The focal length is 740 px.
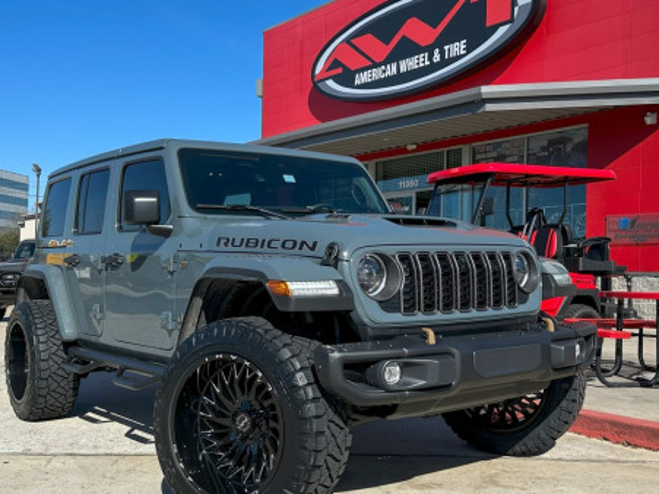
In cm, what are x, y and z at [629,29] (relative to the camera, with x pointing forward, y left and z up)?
(1315, -532, 385)

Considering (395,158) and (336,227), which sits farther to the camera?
(395,158)

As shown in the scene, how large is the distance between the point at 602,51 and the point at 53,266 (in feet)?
37.5

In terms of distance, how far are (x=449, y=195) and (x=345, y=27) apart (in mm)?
10235

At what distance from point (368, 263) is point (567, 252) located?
6.91m

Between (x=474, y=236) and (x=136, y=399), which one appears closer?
(x=474, y=236)

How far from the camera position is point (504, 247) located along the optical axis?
3856 mm

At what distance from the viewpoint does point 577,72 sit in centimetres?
1409

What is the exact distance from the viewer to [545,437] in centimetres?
433

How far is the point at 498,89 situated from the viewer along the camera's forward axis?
12.6m

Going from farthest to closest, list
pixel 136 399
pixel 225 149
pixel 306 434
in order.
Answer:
pixel 136 399 > pixel 225 149 > pixel 306 434

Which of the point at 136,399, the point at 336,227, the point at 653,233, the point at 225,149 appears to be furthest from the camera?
the point at 653,233

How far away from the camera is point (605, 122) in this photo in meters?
13.4

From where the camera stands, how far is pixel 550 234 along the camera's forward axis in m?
9.22

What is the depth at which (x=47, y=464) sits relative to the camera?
4439 mm

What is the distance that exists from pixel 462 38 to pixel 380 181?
170 inches

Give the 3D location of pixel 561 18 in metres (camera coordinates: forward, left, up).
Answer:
(14.35, -4.51, 4.44)

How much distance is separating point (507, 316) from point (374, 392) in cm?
106

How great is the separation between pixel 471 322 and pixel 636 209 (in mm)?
10262

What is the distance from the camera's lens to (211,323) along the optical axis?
11.8ft

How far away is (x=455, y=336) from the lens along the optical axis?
3522 millimetres

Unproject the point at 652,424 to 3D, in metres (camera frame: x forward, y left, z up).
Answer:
(4.93, -2.15, -1.18)

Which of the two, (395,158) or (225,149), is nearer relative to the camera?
(225,149)
